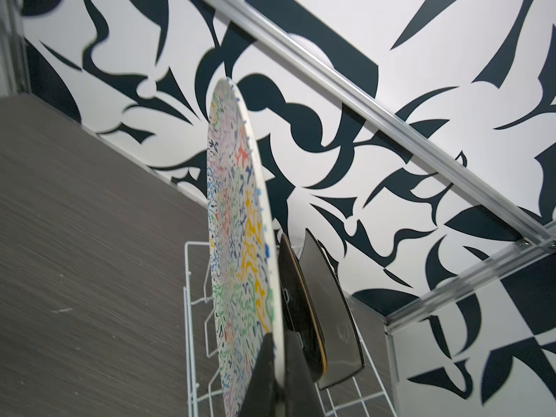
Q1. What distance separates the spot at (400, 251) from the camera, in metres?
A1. 0.605 metres

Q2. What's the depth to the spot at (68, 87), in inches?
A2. 22.9 inches

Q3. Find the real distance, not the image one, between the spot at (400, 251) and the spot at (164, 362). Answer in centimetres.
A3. 56.7 centimetres

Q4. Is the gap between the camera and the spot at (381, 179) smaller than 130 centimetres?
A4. Yes

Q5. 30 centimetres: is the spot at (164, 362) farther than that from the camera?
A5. Yes

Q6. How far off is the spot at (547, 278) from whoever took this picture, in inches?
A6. 18.1 inches

